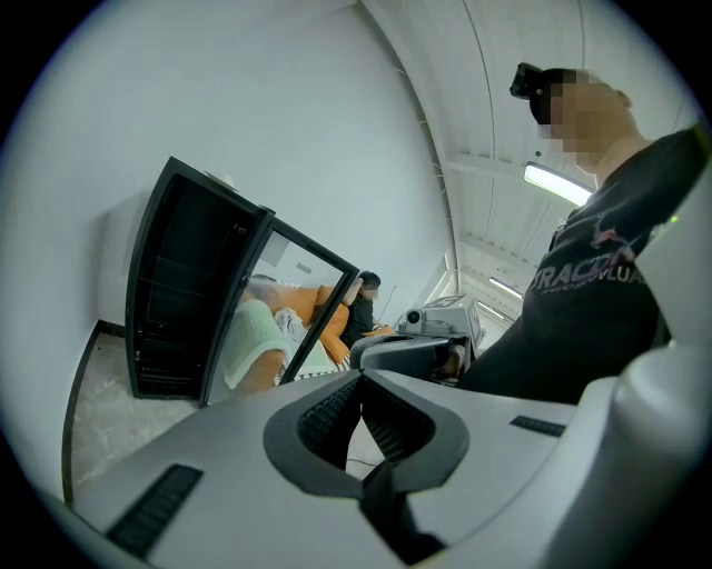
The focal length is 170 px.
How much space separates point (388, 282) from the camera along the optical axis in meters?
2.234

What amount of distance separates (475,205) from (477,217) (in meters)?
0.283

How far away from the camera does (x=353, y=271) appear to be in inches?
21.56

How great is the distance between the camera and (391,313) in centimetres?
273.3

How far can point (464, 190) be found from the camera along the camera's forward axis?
77.99 inches

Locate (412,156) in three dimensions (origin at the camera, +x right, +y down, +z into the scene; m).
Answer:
(0.567, -1.341, 1.427)

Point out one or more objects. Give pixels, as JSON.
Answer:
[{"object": "fridge", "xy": [184, 288]}]

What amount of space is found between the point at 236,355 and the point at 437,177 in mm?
2631

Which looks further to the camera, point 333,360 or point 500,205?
point 500,205

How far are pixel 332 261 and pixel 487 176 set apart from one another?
2.027m

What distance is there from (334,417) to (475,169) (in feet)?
7.512

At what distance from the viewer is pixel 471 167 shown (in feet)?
4.603

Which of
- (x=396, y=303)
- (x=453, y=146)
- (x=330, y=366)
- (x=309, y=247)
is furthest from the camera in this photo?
(x=396, y=303)

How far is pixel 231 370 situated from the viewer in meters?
0.578

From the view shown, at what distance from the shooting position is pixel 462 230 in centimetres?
283.1

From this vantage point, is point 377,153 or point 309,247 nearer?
point 309,247

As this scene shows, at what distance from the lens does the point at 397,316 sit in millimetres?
2961

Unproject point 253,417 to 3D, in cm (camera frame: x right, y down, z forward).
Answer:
(-4.0, 5.1, 4.9)
